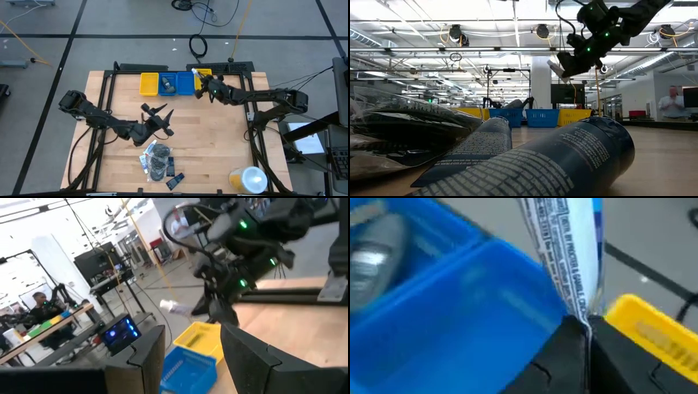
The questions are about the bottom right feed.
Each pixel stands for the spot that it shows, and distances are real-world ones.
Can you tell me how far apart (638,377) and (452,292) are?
9.35 inches

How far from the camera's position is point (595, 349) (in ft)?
0.281

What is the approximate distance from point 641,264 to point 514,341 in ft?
4.969

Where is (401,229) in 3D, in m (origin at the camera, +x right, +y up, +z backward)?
(-0.104, 0.057, -0.318)

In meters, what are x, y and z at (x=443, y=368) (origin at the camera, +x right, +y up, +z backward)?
(-0.059, -0.053, -0.284)

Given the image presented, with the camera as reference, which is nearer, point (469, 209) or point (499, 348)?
point (499, 348)

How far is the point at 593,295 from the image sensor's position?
0.095 m

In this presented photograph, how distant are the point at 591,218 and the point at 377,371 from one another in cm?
21.7

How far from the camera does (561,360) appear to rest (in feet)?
0.249

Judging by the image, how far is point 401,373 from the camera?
27.7 cm

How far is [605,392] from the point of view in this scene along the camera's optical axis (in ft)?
0.265

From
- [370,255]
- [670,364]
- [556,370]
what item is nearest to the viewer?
[556,370]

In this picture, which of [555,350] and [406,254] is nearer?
[555,350]

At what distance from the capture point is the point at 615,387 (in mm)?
73

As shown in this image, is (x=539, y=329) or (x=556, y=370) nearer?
(x=556, y=370)

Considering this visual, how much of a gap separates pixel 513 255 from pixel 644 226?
1.775m

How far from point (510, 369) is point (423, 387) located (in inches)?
2.53

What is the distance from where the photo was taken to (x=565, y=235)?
0.090m

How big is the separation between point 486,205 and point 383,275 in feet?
5.328

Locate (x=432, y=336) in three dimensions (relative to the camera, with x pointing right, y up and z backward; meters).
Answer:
(-0.070, -0.030, -0.294)

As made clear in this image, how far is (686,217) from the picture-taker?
2.027 metres

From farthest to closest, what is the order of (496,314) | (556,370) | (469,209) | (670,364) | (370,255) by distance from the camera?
(469,209)
(496,314)
(370,255)
(670,364)
(556,370)

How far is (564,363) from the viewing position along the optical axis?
0.245ft
